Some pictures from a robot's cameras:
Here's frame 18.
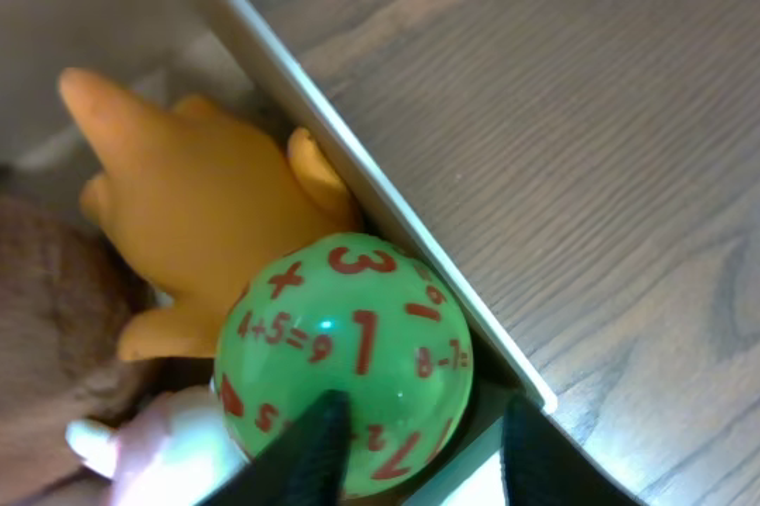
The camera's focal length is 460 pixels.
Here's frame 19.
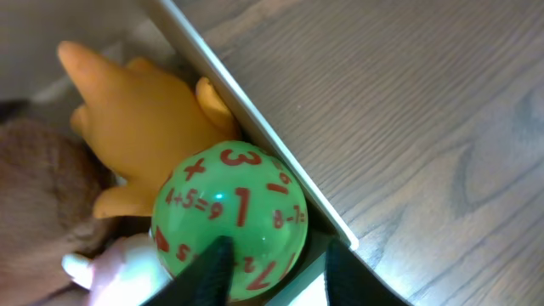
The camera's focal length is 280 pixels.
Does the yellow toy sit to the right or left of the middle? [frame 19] left
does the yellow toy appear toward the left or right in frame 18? left
